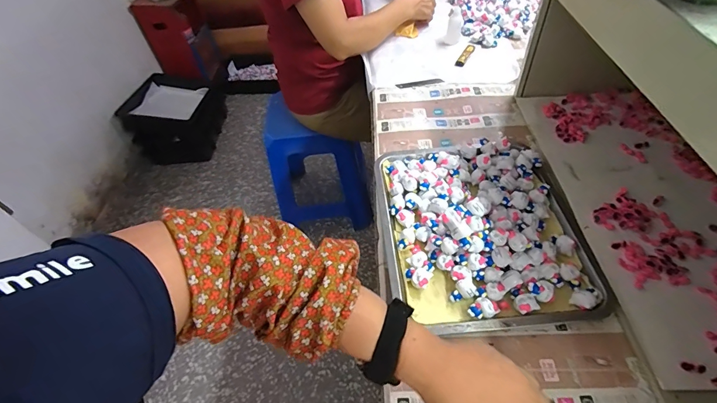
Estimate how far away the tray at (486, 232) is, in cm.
52.0
